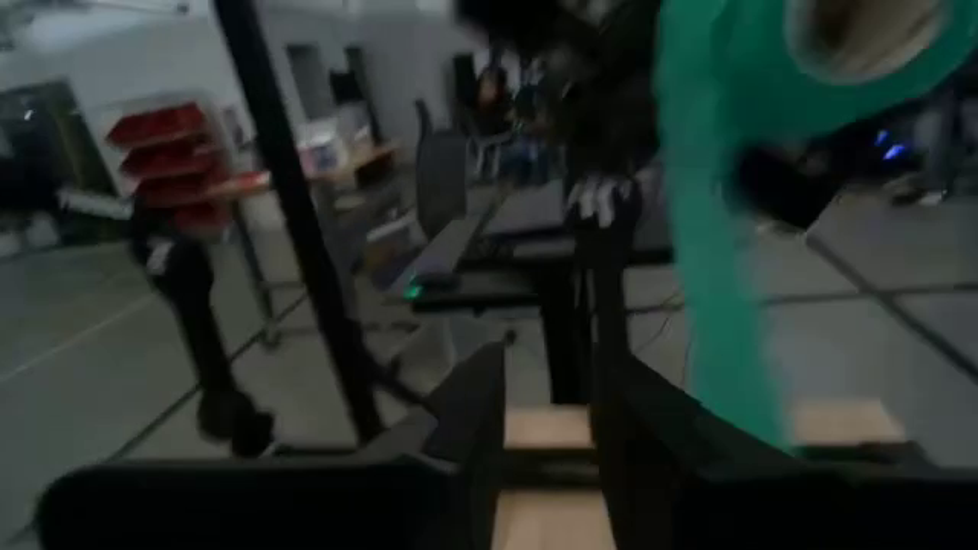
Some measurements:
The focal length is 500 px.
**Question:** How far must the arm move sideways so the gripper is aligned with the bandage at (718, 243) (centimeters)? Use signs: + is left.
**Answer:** -5.2

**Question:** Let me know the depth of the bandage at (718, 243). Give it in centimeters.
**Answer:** 13.7

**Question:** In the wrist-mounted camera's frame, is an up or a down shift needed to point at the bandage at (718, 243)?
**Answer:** up

